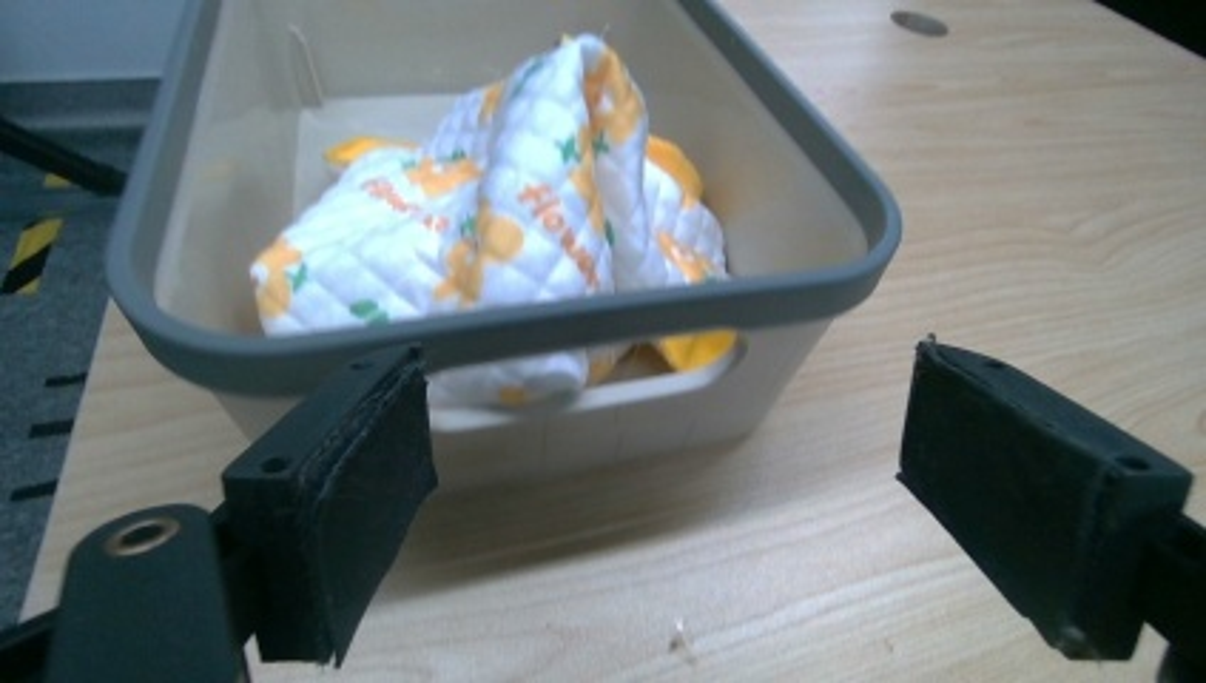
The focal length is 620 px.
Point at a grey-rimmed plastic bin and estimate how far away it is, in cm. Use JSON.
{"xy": [294, 75], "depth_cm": 30.6}
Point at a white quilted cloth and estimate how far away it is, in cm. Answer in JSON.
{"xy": [524, 212], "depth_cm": 15.4}
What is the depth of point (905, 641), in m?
0.183
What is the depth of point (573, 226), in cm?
15.9
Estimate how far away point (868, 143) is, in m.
0.375
